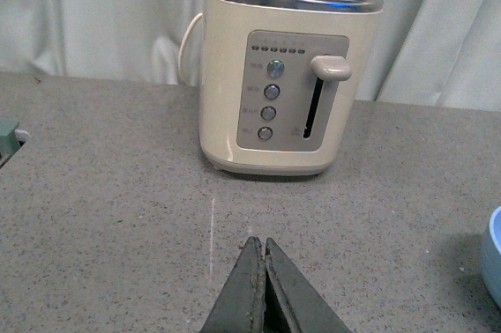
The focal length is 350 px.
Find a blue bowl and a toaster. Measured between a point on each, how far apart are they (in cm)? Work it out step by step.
Blue bowl: pixel (497, 292), depth ≈ 25.5 cm
Toaster: pixel (288, 32), depth ≈ 28.8 cm
Offset in the image plane ≈ 25.1 cm
Depth offset = 28.8 − 25.5 = 3.3 cm
Distance = √(offset in the image plane² + depth offset²) = √(25.1² + 3.3²) = 25.3 cm
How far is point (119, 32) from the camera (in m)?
0.557
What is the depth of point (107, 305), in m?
0.254
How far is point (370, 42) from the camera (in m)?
0.310
